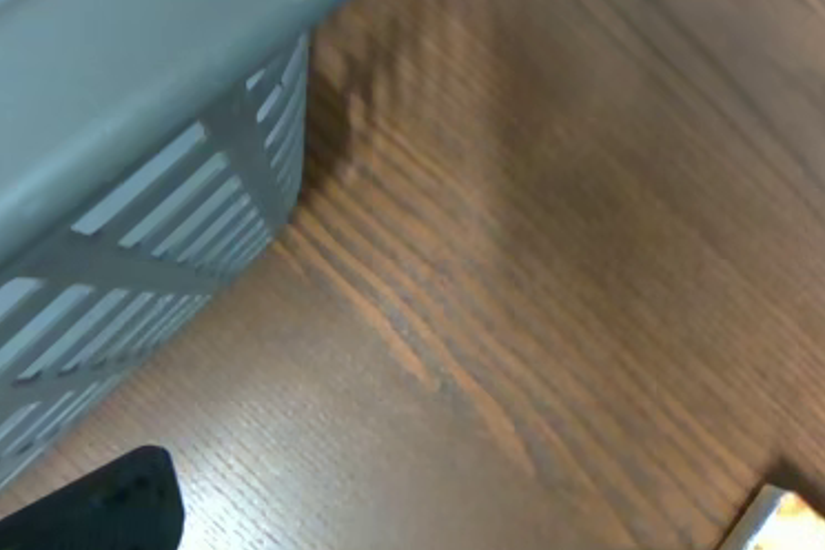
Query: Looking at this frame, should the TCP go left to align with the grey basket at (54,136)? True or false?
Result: true
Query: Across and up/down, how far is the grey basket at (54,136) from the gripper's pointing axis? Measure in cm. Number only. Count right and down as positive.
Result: -5.1, -4.7
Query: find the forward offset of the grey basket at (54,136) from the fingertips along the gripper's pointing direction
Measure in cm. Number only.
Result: 0.5
